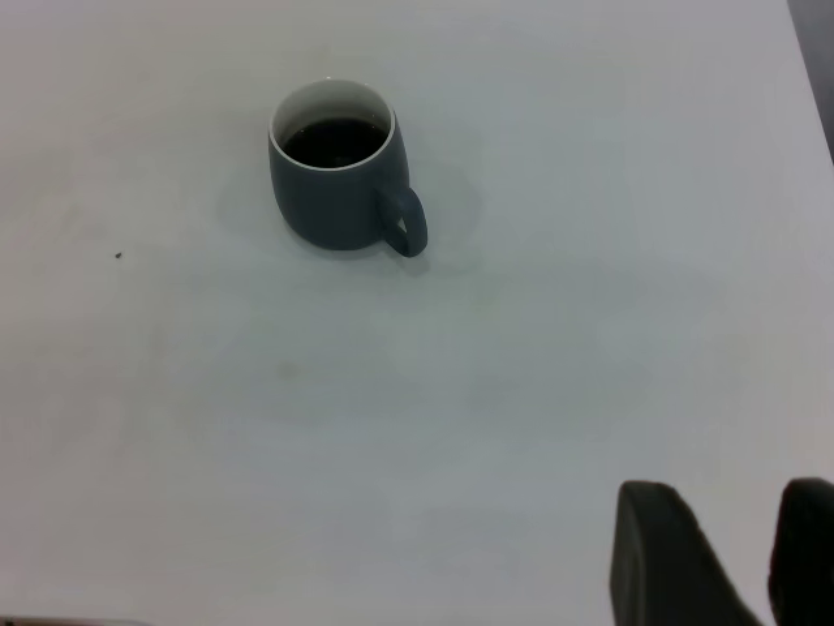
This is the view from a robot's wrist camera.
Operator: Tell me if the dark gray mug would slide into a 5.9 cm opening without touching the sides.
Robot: nope
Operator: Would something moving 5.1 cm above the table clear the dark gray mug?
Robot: nope
